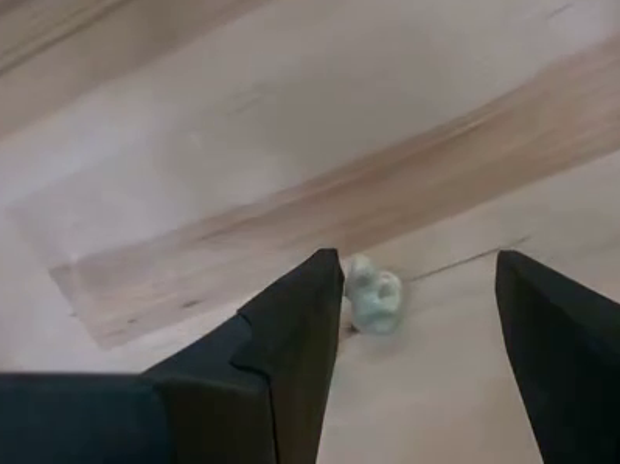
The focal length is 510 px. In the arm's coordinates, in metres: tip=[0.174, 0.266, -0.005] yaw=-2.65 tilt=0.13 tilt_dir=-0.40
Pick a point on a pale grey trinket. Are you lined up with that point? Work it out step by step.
Pale grey trinket: at (376, 295)
Going straight down, the gripper lands at: (425, 273)
Error right in the picture ≈ -0.011 m
Error up in the picture ≈ -0.006 m
Picture right, in the arm's axes = (cos(yaw), sin(yaw)) = (cos(-2.65), sin(-2.65)) = (-0.882, -0.472)
Picture up, in the arm's axes = (-sin(yaw), cos(yaw)) = (0.472, -0.882)
Move = error right × picture right + error up × picture up = -0.011 × (-0.882, -0.472) + (-0.006) × (0.472, -0.882) = (0.007, 0.010) m
Target = tip + move = (0.174, 0.266) + (0.007, 0.010) = (0.181, 0.276) m
Length of the move = √(0.007² + 0.010²) = 0.012 m
Lined up (within 0.02 m)? 0.012 < 0.02, so yes
